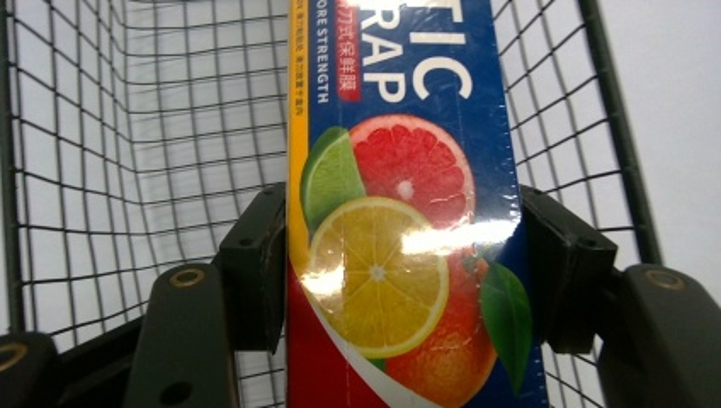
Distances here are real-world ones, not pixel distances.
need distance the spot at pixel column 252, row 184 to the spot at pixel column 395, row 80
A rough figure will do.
~0.10 m.

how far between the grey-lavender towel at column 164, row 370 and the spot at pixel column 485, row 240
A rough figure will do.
Not visible.

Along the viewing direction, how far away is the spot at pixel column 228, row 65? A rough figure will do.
~0.17 m.

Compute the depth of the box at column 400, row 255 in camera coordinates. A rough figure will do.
~0.08 m.

